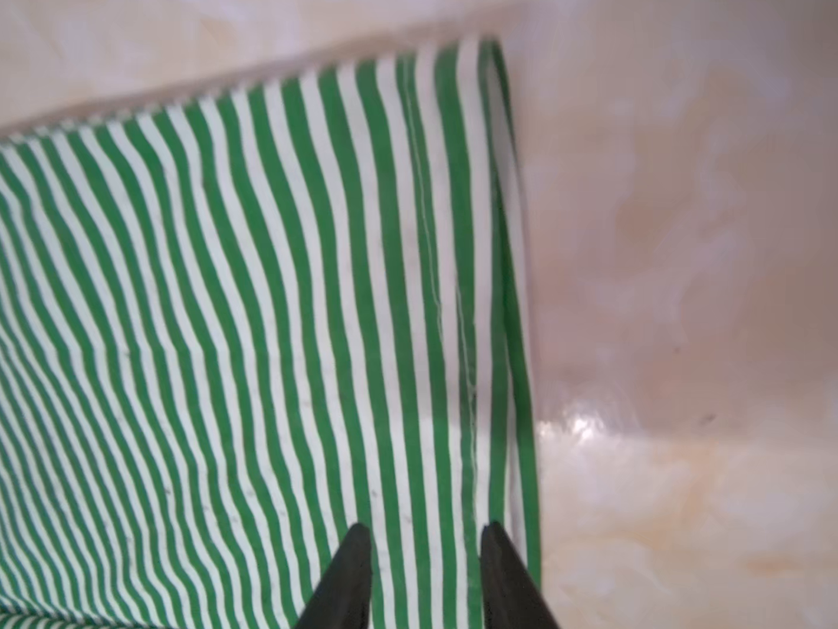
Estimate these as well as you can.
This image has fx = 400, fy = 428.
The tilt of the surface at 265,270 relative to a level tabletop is 1°.
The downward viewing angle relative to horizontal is 68°.
